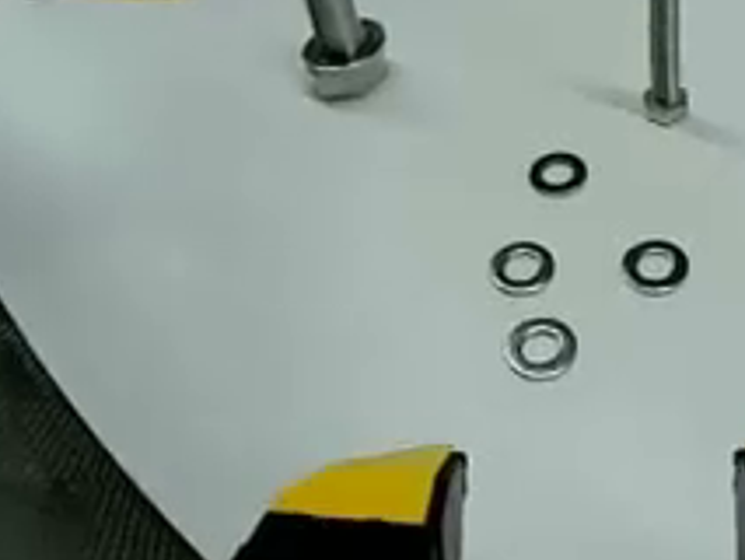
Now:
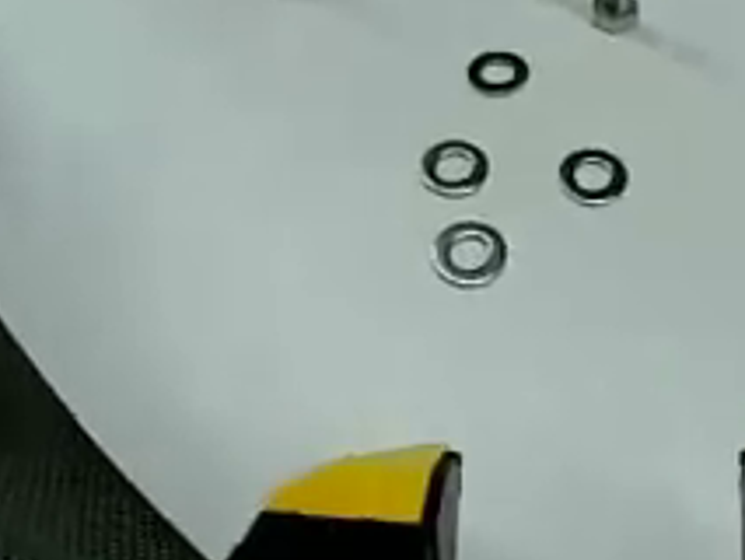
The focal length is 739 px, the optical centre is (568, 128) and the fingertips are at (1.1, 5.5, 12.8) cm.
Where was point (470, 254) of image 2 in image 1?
[541, 349]
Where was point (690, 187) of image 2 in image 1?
out of view
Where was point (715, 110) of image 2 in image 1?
out of view
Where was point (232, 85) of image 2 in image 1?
[300, 202]
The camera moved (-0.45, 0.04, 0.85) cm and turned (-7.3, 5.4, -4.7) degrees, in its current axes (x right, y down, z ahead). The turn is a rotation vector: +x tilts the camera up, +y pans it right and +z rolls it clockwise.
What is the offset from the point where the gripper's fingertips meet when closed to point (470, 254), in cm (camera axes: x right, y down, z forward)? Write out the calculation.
Same point in image 1: (541, 349)
Lens distortion: too large to triangulate
Depth by eye ≈ 19.4 cm
Right of the camera = (x - centre x) × depth / focal length = (470 - 568) × 19.4 / 739 = -2.6 cm
Down from the camera = (y - centre y) × depth / focal length = (254 - 128) × 19.4 / 739 = 3.3 cm
From the fingertips = (right, down, depth) - fingertips = (-2.6, 3.3, 19.4) - (1.1, 5.5, 12.8) = (-3.7, -2.2, 6.6) cm
Between the fingers? no
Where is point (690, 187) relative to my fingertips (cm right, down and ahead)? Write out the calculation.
Same point in image 1: out of view, so can't triangulate
Depth by eye ≈ 21.1 cm
Right of the camera = (x - centre x) × depth / focal length = (690 - 568) × 21.1 / 739 = 3.5 cm
Down from the camera = (y - centre y) × depth / focal length = (187 - 128) × 21.1 / 739 = 1.7 cm
From the fingertips = (right, down, depth) - fingertips = (3.5, 1.7, 21.1) - (1.1, 5.5, 12.8) = (2.4, -3.8, 8.3) cm
Between the fingers? no
